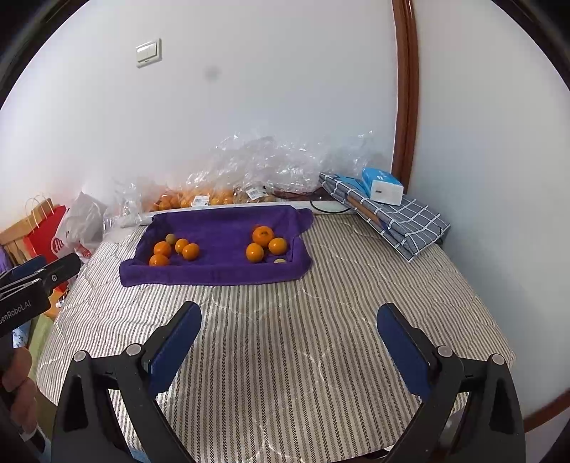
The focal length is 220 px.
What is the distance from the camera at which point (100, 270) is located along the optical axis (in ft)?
1.250

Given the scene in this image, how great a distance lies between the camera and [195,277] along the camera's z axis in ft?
1.150

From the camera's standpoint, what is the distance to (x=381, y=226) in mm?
435

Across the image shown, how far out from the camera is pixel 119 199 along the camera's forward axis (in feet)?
1.512

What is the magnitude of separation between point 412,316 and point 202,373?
0.319m

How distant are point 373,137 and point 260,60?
43.3cm

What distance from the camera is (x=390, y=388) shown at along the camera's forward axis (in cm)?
21.0

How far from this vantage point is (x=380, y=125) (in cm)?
60.7

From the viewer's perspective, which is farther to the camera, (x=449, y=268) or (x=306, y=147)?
(x=306, y=147)

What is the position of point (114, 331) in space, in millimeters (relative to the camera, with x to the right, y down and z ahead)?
(-295, 151, 259)

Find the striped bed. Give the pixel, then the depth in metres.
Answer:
[285, 356], 0.260 metres

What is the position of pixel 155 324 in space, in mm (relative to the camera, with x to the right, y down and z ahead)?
(-216, 132, 288)

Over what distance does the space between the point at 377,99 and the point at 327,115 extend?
184mm

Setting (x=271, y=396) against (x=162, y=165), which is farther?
(x=162, y=165)

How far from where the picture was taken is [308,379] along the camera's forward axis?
9.15 inches

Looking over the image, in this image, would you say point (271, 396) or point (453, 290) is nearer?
point (271, 396)

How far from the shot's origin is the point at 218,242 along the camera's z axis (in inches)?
17.97

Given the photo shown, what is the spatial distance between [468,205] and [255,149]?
606 mm
